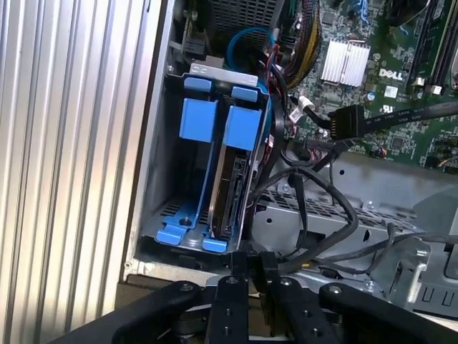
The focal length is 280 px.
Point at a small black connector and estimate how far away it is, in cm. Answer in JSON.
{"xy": [347, 120], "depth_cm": 11.9}
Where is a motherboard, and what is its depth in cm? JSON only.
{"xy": [401, 68], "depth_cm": 30.5}
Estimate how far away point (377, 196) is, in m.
0.340
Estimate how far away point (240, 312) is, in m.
0.088
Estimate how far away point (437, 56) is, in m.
0.279
